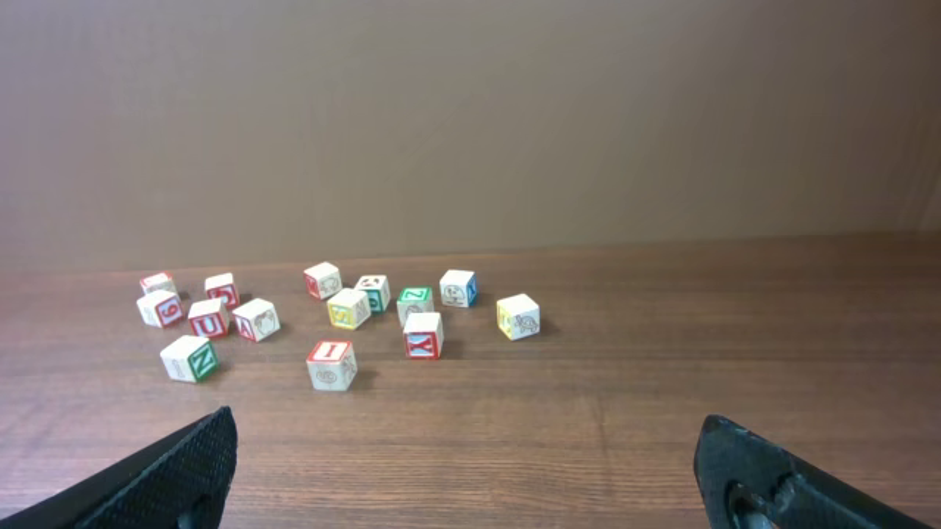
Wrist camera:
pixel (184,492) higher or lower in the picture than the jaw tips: lower
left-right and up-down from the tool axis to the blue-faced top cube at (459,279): left 0.9 cm / down 15.3 cm
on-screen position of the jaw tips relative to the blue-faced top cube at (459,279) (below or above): below
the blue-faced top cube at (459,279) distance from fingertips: 40.9 cm
